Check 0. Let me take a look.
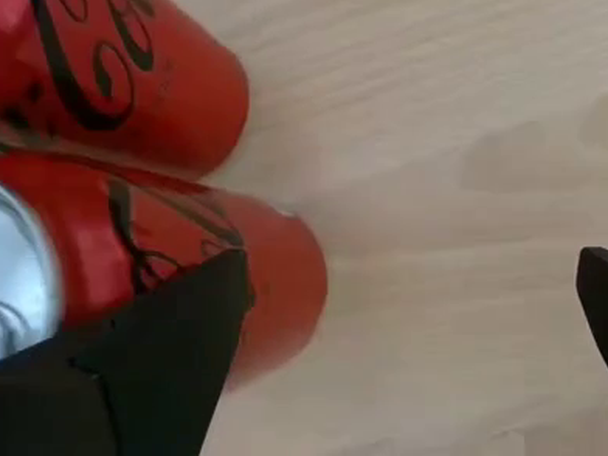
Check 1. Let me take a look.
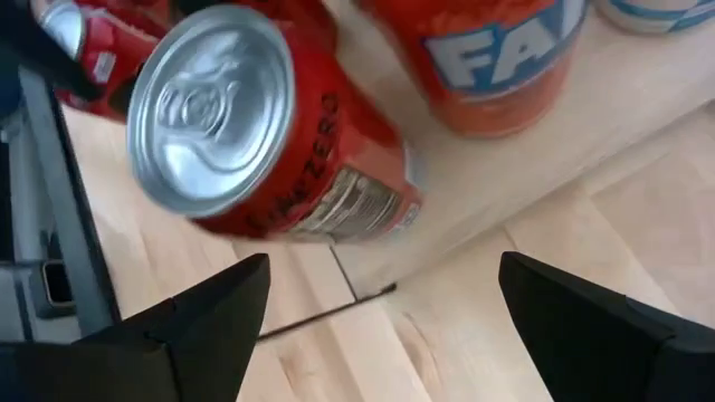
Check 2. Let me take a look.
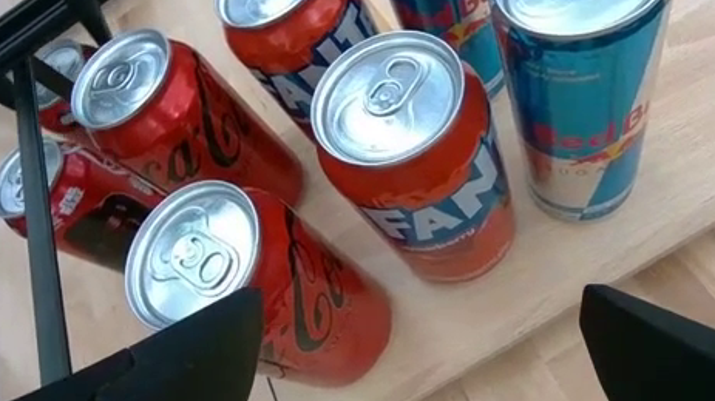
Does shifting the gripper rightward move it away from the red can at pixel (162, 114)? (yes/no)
Yes
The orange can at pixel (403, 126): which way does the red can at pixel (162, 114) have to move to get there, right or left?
right
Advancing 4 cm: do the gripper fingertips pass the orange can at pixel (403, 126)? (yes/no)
No
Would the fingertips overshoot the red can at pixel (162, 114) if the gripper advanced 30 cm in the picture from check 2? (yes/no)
Yes
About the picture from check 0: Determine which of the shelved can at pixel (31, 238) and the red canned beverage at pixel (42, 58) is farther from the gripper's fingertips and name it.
red canned beverage
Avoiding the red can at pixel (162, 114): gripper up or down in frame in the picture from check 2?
down
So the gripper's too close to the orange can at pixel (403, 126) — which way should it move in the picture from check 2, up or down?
down
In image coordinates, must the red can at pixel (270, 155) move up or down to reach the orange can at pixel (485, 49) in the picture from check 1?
up
